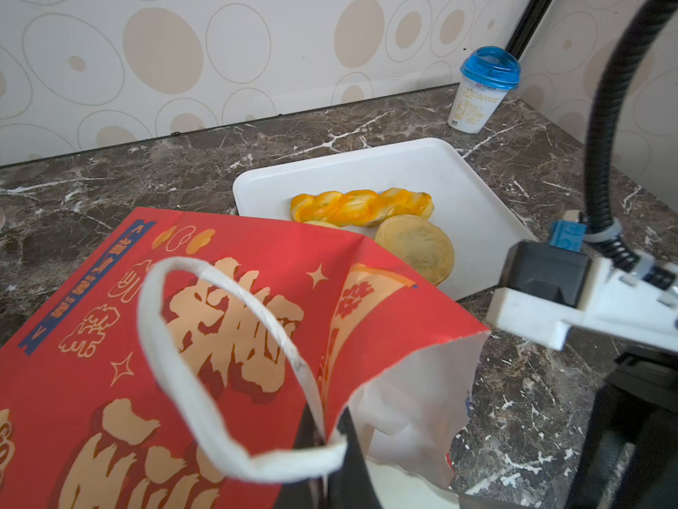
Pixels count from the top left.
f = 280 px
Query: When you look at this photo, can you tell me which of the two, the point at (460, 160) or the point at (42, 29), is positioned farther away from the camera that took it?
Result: point at (460, 160)
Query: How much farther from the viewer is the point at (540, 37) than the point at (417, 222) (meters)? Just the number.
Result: 0.327
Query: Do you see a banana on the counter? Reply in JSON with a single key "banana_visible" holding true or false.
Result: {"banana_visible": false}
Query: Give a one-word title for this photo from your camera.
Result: Pastries
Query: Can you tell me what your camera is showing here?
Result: A red paper bag with gold designs and a white handle is held up close over a dark marbled counter, with a white tray of baked goods and a blue-lidded cup behind it.
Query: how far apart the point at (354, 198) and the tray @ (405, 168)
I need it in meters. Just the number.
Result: 0.147
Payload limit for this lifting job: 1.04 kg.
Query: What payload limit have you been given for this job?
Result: 1.04 kg
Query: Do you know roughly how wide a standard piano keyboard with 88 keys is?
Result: An 88-key piano keyboard is roughly 1.2 metres wide.
